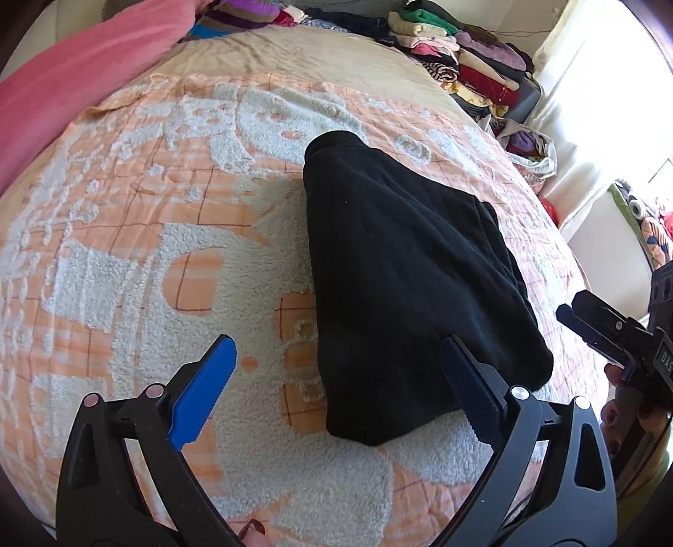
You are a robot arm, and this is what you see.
the surface at (x=507, y=216) range from camera = 356mm
depth at the surface at (x=293, y=105) = 337mm
farther of the surface at (x=395, y=251) and the surface at (x=398, y=70) = The surface at (x=398, y=70)
nearer the camera, the surface at (x=464, y=64) or the surface at (x=376, y=63) = The surface at (x=376, y=63)
viewer distance to the surface at (x=437, y=480) = 138mm
